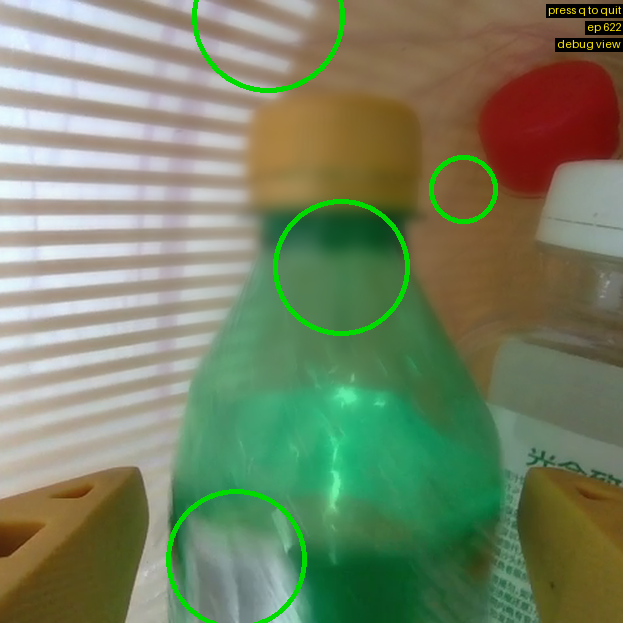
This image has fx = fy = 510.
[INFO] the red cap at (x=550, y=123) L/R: right
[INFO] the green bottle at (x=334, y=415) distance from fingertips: 2.5 cm
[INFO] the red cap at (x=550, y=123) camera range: 12.2 cm
